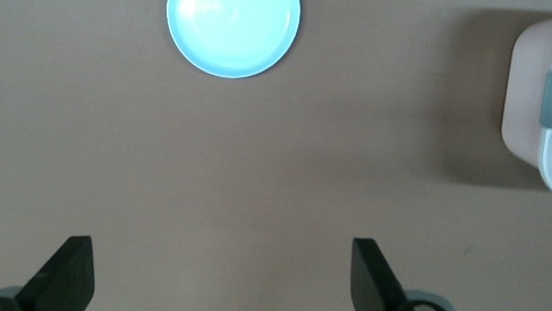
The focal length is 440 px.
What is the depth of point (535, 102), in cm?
53.2
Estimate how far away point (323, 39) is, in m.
0.629
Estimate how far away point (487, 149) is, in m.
0.643
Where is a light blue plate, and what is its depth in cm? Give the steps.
Location: (235, 9)
Edge pixels: (167, 10), (299, 10)
Apparent size = 299 - 167 = 132 px
Actual size ≈ 18.4 cm
Depth = focal length * actual size / apparent size = 440 * 18.4 / 132 = 61.3 cm
